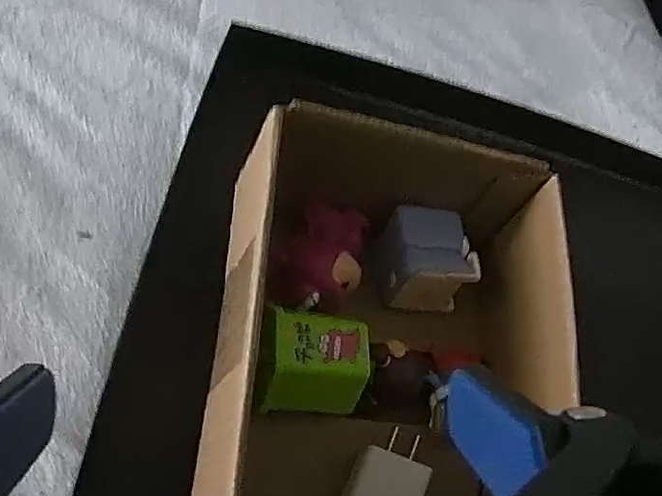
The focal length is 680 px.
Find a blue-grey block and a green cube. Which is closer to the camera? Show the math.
Blue-grey block: at (422, 257), depth: about 32.9 cm
Green cube: at (313, 364), depth: about 29.1 cm
Comparison: 29.1 < 32.9
Answer: green cube
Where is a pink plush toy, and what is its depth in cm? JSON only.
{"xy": [318, 249], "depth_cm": 34.6}
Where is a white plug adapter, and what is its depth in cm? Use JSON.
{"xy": [380, 491], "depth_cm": 28.0}
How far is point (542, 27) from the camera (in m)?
0.533
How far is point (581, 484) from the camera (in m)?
0.078
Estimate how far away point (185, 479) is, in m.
0.293
